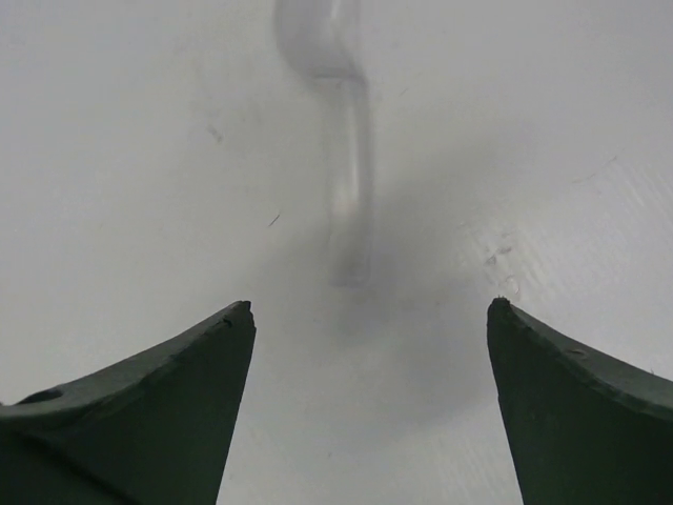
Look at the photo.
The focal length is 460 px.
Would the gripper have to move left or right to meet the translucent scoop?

Left.

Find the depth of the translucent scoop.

0.277 m.

